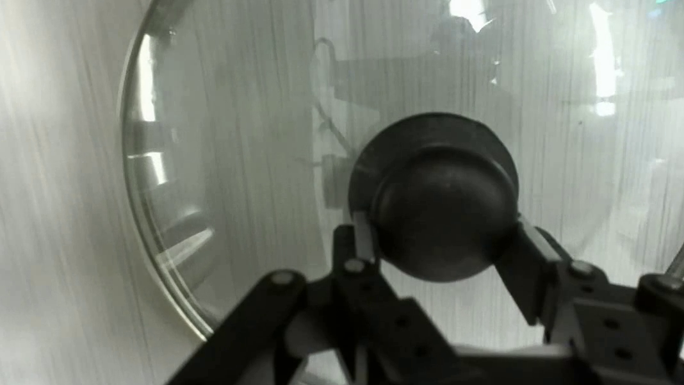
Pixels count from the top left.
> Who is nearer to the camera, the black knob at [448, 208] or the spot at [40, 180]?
the black knob at [448, 208]
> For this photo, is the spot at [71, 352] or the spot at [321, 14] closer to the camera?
the spot at [321, 14]
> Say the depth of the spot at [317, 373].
9.2 in
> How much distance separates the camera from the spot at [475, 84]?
7.4 in
